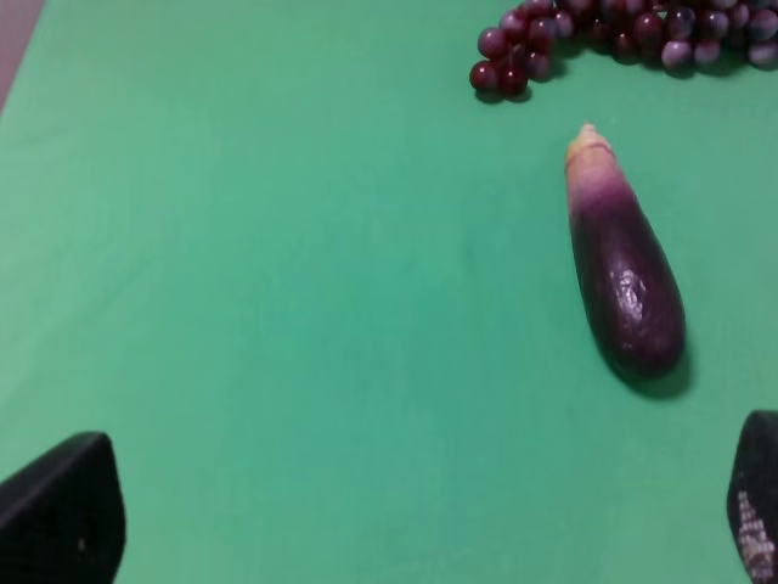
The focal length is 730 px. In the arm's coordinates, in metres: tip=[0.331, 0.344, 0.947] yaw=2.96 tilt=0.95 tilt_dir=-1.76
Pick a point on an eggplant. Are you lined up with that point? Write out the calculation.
Eggplant: pixel (624, 264)
Where the gripper would land, going straight down: below the picture
Error right in the picture ≈ 0.110 m
Error up in the picture ≈ 0.159 m
Picture right, in the arm's axes = (cos(yaw), sin(yaw)) = (cos(2.96), sin(2.96)) = (-0.984, 0.181)
Picture up, in the arm's axes = (-sin(yaw), cos(yaw)) = (-0.181, -0.984)
Move = error right × picture right + error up × picture up = 0.110 × (-0.984, 0.181) + 0.159 × (-0.181, -0.984) = (-0.137, -0.137) m
Goal = tip + move = (0.331, 0.344) + (-0.137, -0.137) = (0.194, 0.207) m
Length of the move = √((-0.137)² + (-0.137)²) = 0.194 m
Lined up (within 0.02 m)? 0.194 ≥ 0.02, so no
